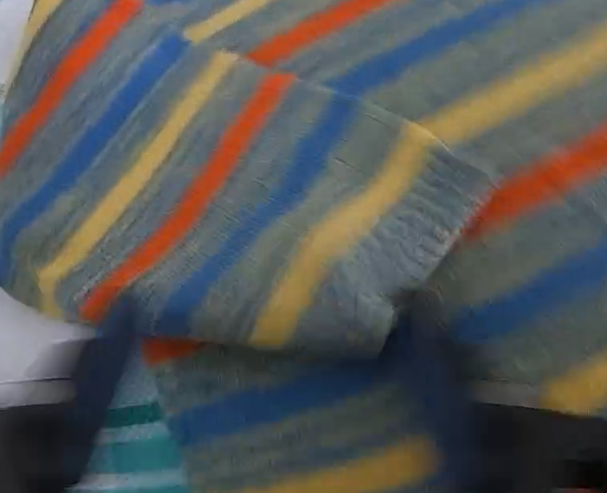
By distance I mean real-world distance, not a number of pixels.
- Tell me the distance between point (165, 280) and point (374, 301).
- Around 0.050 m, point to point.
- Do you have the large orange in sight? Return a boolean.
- False
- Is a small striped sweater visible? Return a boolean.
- True
